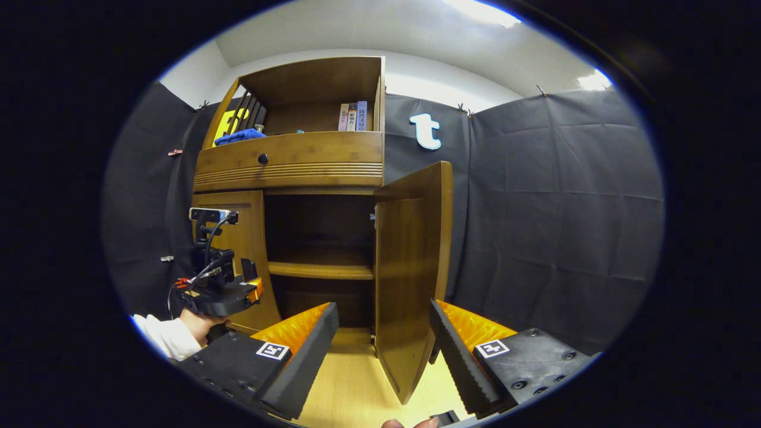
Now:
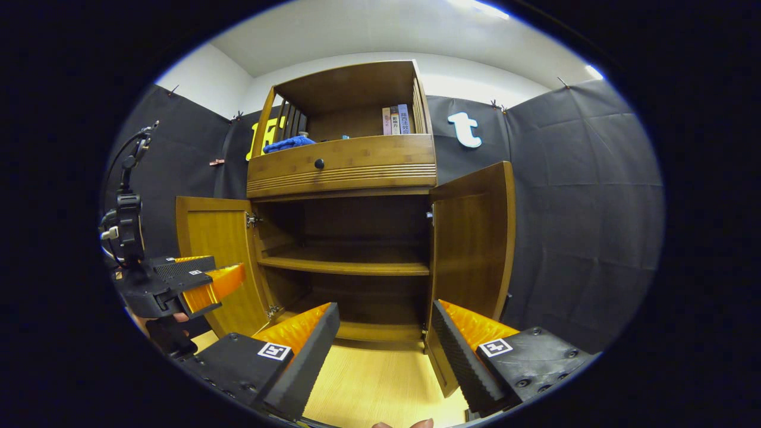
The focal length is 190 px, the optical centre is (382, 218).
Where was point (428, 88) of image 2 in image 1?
[394, 87]
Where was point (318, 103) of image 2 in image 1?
[279, 96]
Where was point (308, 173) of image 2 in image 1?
[251, 168]
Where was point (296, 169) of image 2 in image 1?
[241, 163]
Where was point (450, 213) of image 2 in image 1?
[390, 215]
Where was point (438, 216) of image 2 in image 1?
[380, 218]
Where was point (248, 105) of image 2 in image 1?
[215, 95]
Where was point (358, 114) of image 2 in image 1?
[318, 109]
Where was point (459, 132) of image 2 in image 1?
[419, 133]
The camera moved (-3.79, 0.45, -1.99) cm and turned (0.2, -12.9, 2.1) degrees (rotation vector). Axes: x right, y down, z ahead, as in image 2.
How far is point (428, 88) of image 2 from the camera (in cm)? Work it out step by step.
Same point in image 1: (394, 87)
Lens distortion: too large to triangulate
Depth ≈ 94.8 cm
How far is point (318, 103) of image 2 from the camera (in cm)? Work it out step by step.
Same point in image 1: (279, 96)
Lens distortion: too large to triangulate
Depth ≈ 70.9 cm
